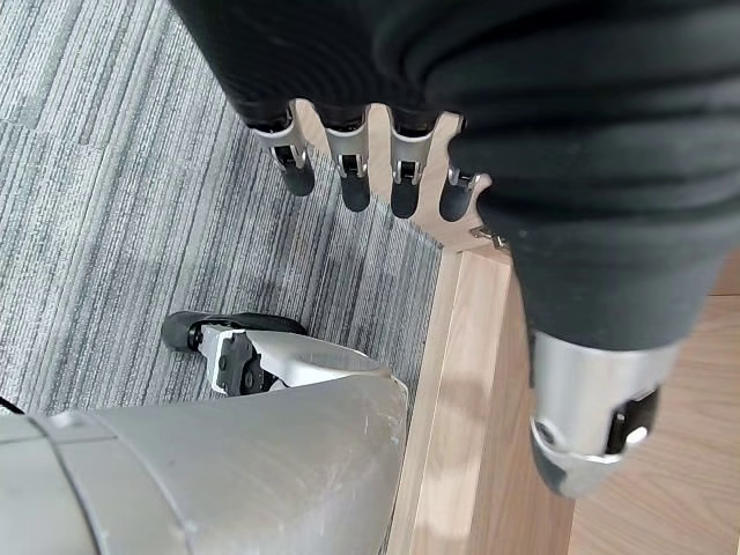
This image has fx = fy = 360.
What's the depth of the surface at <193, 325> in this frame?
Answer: 48.3 cm
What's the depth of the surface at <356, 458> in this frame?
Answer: 14.0 cm
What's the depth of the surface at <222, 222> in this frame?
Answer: 54.6 cm
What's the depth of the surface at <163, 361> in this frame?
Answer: 51.4 cm
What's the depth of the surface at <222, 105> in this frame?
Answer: 54.6 cm
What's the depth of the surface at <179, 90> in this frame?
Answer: 52.5 cm
